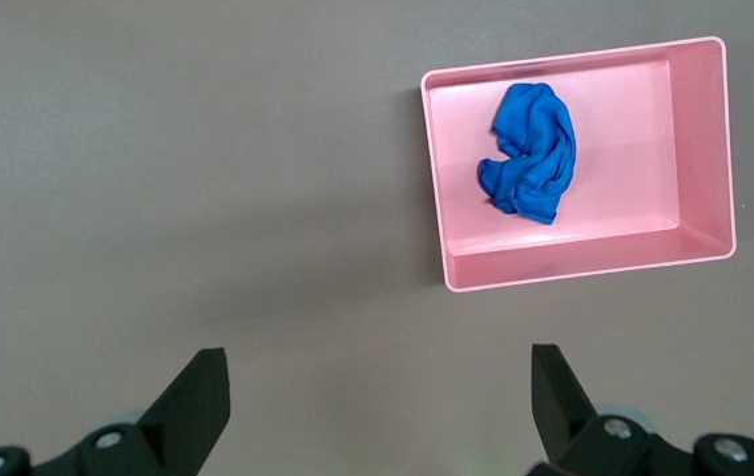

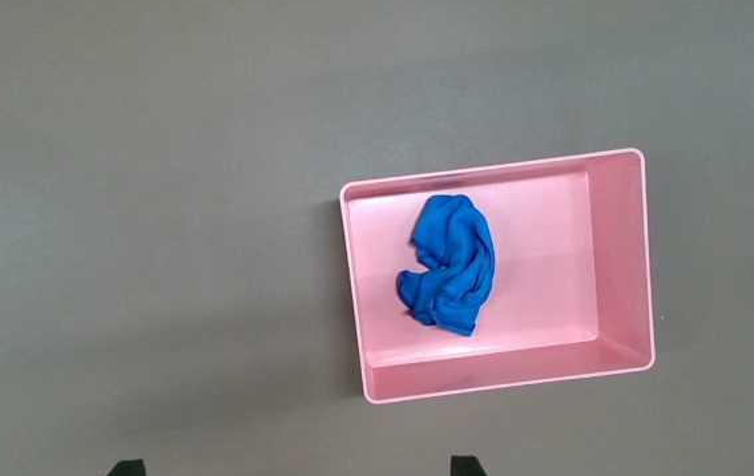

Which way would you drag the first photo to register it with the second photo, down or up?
down
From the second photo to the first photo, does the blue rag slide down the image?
no
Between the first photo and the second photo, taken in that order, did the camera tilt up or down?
up
